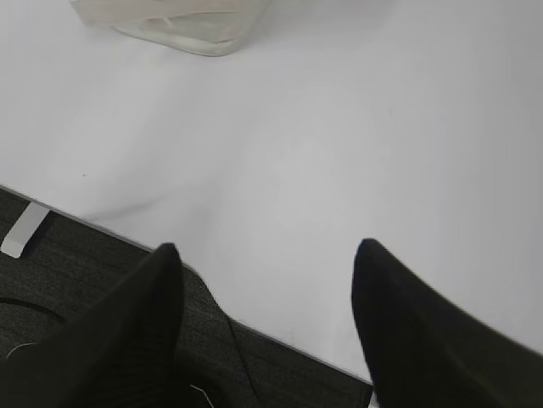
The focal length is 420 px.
Say the depth of the point at <287, 91>. 448 mm
Tell me how far into the scene the point at <102, 129> sits, measured from the camera. 437 mm
How far away from the viewer does the point at <497, 87> sit? 436 mm
In this picture, how far from the camera is the point at <215, 45>? 455 mm
